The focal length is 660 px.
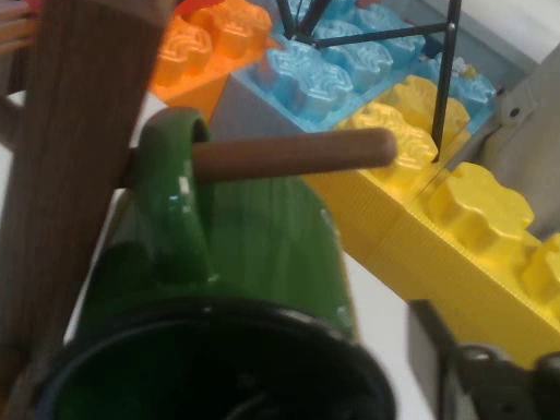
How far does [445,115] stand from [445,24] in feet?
0.524

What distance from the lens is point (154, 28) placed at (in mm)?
122

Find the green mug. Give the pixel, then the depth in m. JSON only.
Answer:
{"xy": [263, 239], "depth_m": 0.161}

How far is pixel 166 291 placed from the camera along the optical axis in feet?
0.472

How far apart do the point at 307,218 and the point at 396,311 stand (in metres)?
0.407

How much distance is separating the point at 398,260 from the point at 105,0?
0.820 metres

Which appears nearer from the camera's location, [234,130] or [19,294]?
[19,294]

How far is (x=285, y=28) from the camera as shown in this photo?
0.978m

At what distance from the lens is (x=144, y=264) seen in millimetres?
153

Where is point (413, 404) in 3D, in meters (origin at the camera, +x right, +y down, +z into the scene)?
(0.101, 0.148, 0.503)

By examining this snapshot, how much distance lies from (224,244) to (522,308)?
2.510 feet

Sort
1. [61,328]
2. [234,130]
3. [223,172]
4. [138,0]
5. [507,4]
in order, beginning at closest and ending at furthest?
[138,0]
[223,172]
[61,328]
[234,130]
[507,4]

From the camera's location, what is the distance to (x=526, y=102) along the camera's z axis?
1.113 meters

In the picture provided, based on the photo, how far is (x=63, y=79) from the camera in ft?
0.417

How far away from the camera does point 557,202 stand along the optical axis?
43.58 inches

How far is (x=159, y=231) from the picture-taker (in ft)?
0.461

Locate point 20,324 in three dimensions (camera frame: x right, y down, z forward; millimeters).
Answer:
(-70, 31, 176)

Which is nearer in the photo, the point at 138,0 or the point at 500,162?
the point at 138,0
